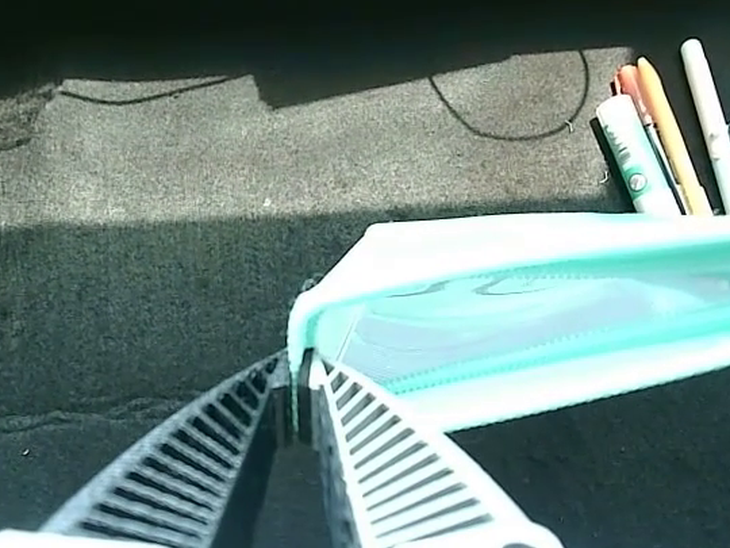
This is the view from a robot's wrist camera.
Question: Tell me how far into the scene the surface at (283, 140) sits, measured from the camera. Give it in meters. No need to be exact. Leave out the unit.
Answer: 0.36

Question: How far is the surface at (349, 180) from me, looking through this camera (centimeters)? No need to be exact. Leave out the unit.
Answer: 35

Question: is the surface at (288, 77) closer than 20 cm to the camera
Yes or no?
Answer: No

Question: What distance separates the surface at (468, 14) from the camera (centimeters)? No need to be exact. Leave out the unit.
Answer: 39

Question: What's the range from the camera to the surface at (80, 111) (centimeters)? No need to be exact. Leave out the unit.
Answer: 37

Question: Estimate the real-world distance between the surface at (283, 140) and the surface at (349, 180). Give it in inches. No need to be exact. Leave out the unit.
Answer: 2

